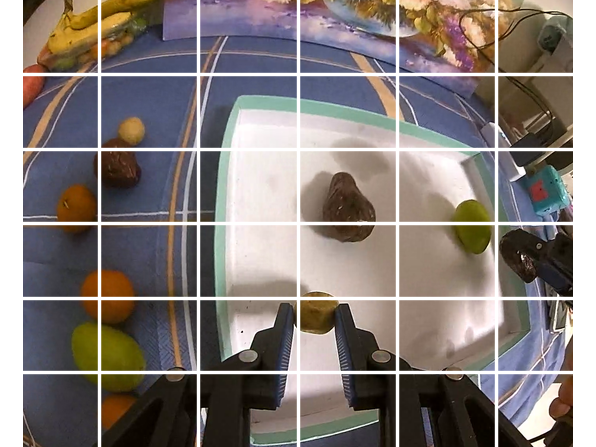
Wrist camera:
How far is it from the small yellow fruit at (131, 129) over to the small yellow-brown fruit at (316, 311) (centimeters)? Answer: 19.0 centimetres
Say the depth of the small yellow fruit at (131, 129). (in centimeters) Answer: 15.0 centimetres
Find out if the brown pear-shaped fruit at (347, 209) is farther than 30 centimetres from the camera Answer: No
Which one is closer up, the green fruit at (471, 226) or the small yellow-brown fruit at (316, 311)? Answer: The small yellow-brown fruit
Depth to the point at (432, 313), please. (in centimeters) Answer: 16.2 centimetres
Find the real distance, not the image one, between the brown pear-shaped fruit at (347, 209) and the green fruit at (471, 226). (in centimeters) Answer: 13.1 centimetres
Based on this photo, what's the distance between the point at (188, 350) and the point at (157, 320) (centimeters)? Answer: 2.7 centimetres
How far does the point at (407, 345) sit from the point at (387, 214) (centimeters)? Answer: 10.5 centimetres
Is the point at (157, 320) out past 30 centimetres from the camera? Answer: No
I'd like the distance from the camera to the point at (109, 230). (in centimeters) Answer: 13.3 centimetres
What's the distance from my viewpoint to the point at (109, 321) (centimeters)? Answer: 9.5 centimetres
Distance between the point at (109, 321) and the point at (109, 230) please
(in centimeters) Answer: 6.8 centimetres
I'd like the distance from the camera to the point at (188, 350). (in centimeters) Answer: 11.8 centimetres
